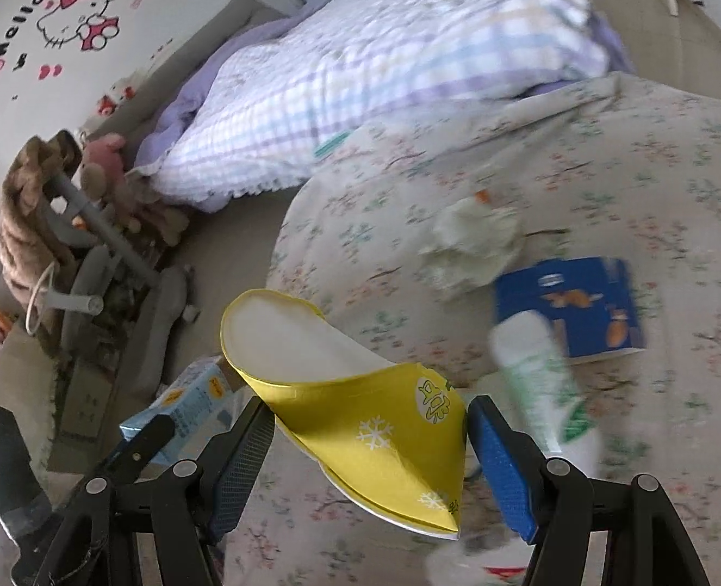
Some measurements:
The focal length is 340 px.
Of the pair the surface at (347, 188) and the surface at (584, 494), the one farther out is the surface at (347, 188).
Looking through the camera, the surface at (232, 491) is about 0.07 m away.
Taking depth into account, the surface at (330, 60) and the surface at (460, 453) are 0.56 m apart.
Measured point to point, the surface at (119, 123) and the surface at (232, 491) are 1.88 m apart.
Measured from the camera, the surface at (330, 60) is 0.45 m away.
